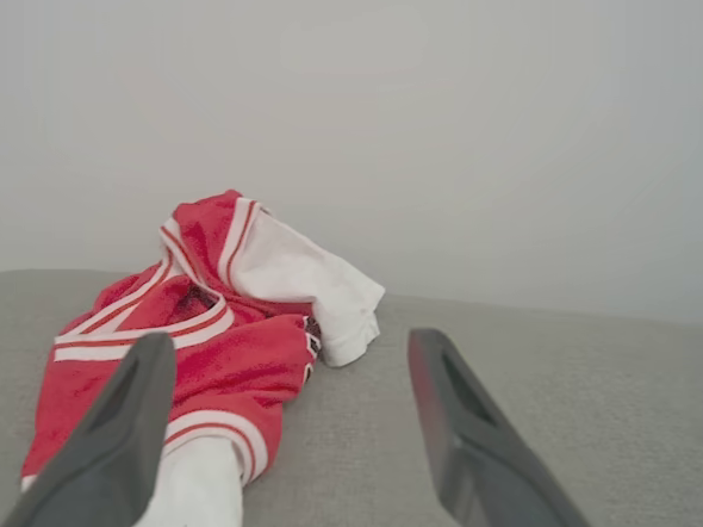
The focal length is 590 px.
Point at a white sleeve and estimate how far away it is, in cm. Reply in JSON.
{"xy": [287, 271], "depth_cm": 38.8}
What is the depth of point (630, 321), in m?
0.461
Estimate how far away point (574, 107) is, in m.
0.619
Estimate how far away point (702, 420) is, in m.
0.347
